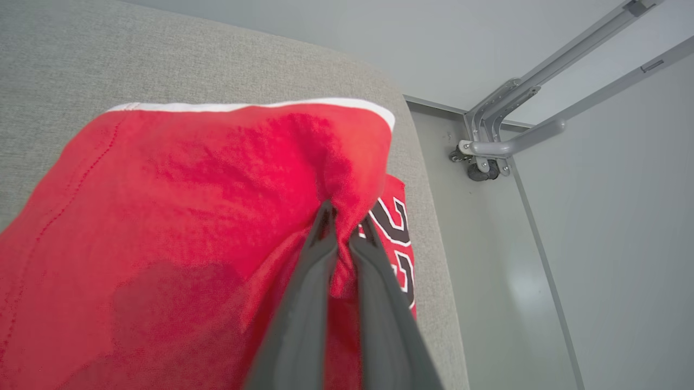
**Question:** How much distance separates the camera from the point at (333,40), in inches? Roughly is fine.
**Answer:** 22 inches

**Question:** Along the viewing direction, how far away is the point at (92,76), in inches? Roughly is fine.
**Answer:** 7 inches

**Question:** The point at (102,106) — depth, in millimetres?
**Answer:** 172 millimetres

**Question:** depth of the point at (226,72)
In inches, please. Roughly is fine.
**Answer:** 9 inches

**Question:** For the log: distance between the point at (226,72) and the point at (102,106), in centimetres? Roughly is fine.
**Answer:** 9 centimetres

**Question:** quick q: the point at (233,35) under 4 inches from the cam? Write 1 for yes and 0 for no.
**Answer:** 0

